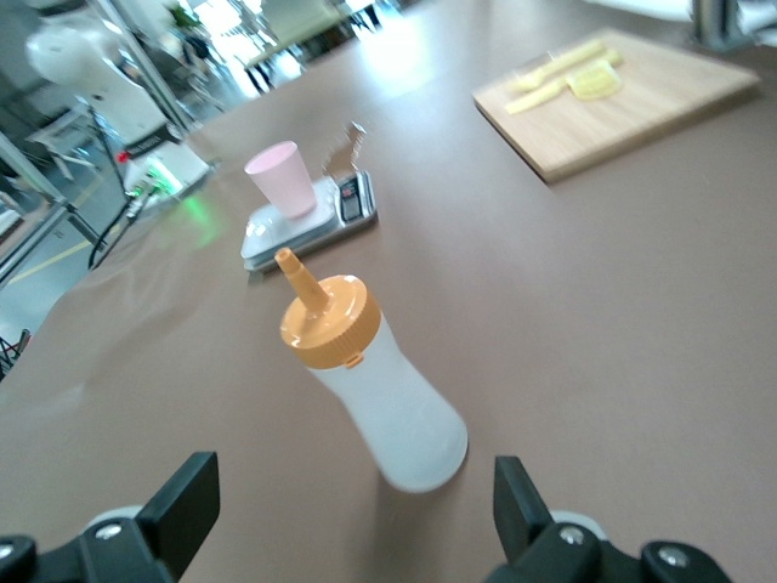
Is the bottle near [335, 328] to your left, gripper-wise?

Yes.

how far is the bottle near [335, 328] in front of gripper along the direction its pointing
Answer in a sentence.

The gripper's remaining advance to be level with the bottle near [335, 328] is 77 millimeters.

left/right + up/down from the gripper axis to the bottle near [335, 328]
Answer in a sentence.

The in-plane displacement from the gripper axis to the bottle near [335, 328] amounts to 17 millimeters left and 33 millimeters up.

